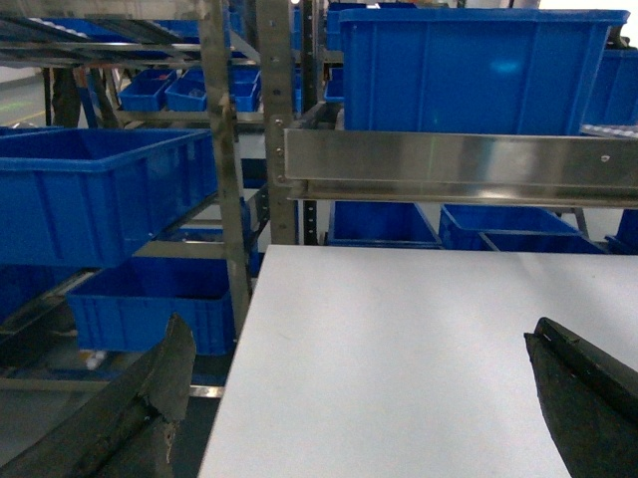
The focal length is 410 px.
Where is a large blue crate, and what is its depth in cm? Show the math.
Position in the image: (475, 70)
Opposite edges: (344, 68), (595, 73)
Apparent span = √((595 - 344)² + (73 - 68)²) = 251 px
Real span ≈ 33.1 cm
Depth = focal length · real span / apparent span = 410 · 33.1 / 251 = 54.1 cm
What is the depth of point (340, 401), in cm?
39.7
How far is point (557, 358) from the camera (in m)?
0.086
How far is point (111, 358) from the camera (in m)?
1.124
